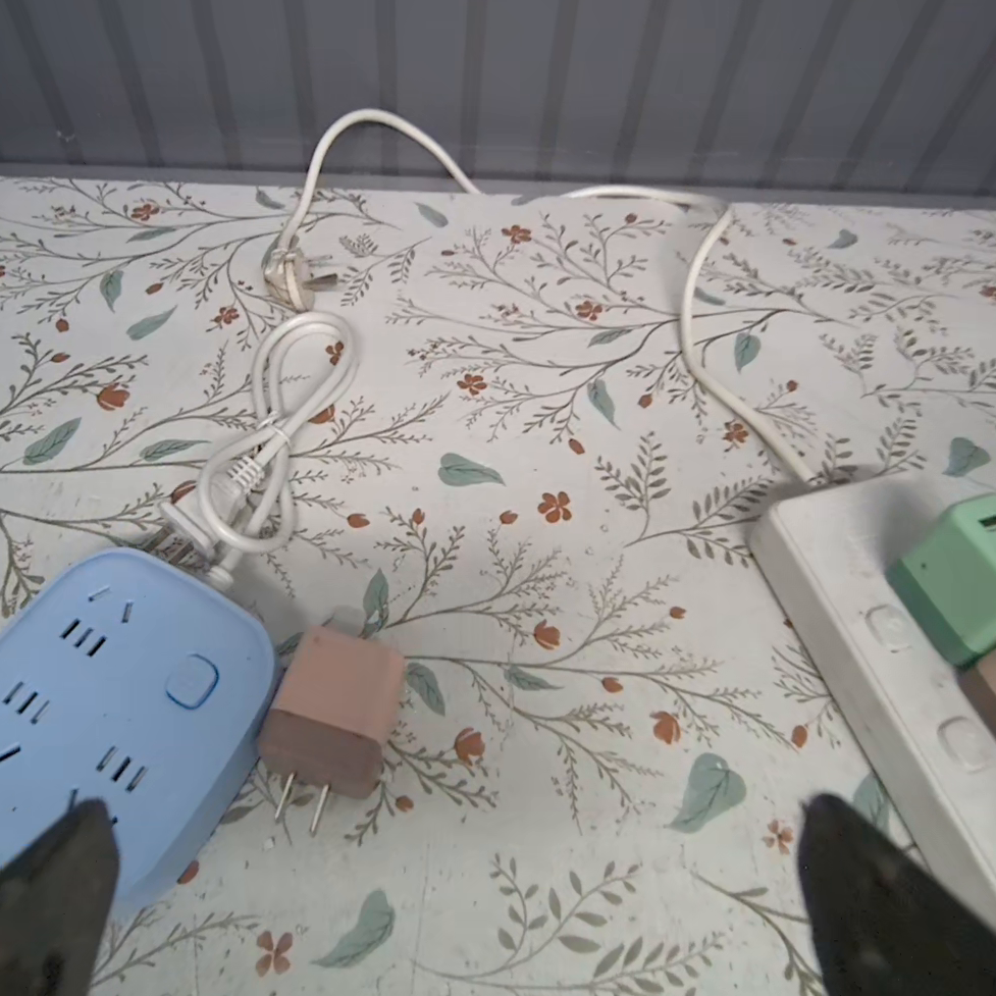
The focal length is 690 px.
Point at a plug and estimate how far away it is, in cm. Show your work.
Position in the image: (335, 705)
Endpoints: (267, 711), (383, 750)
Apparent span = √((383 - 267)² + (750 - 711)²) = 122 px
Actual span ≈ 4.2 cm
Distance = focal length · actual span / apparent span = 690 · 4.2 / 122 = 23.8 cm
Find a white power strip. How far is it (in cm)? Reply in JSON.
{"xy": [832, 539], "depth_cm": 28.6}
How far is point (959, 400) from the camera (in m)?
0.38
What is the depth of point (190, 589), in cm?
26.1
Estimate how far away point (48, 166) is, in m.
0.49
